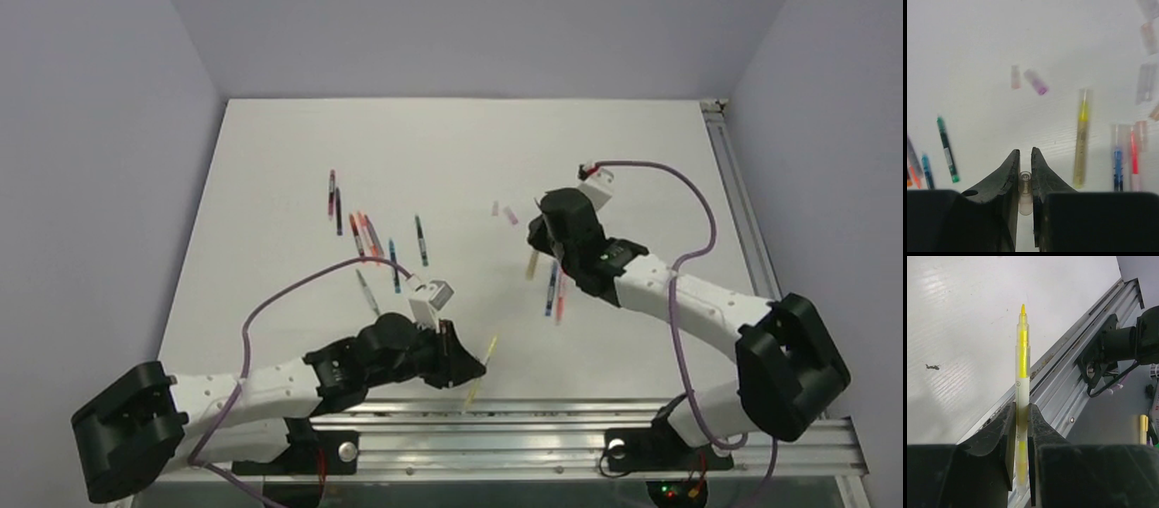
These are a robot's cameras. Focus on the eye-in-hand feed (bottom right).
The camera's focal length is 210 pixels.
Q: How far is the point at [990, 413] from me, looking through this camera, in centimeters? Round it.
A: 23
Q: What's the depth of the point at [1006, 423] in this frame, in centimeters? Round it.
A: 10
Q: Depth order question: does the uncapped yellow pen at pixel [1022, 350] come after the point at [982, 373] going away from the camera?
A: No
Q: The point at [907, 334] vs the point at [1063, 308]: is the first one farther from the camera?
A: No
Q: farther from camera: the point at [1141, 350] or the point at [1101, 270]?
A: point at [1101, 270]
